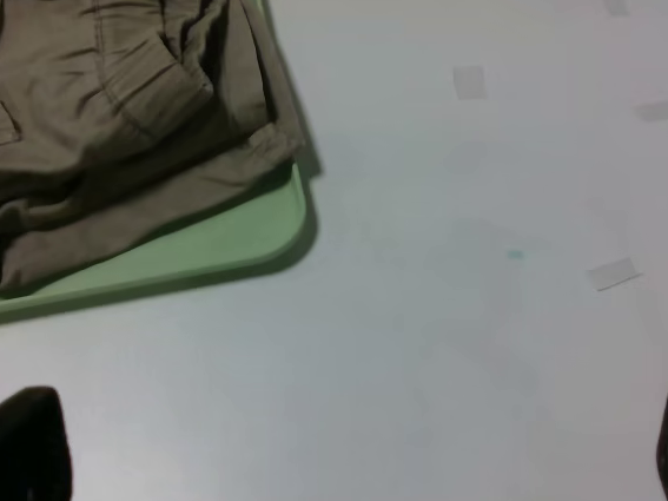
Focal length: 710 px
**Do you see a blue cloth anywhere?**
no

**how far is it the tray at (224, 245) to the point at (596, 320)
Answer in cm. Not visible? Then just say "null".**
approx. 21.0cm

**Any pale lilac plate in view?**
no

**Compute the depth of the point at (202, 228) in camera coordinates. Answer in cm.**
approx. 41.9cm

